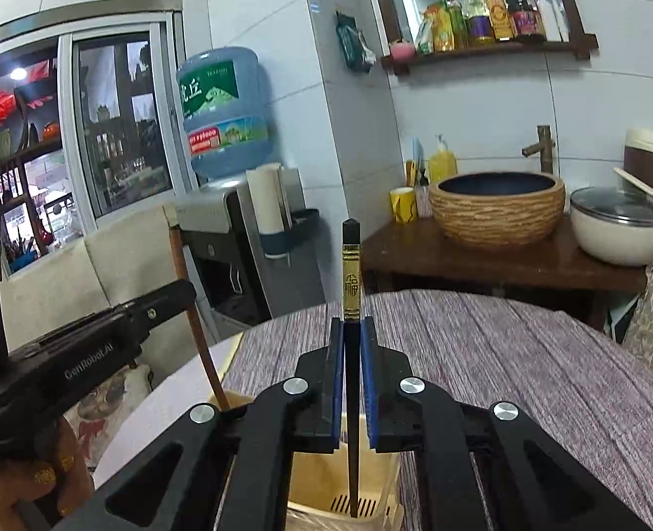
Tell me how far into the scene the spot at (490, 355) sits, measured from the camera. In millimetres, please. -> 369 millimetres
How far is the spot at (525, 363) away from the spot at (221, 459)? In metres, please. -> 0.407 metres
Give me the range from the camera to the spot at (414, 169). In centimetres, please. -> 100.4 centimetres
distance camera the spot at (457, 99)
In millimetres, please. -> 854 millimetres
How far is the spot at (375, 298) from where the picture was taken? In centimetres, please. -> 58.2 centimetres
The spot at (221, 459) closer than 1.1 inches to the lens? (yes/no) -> no
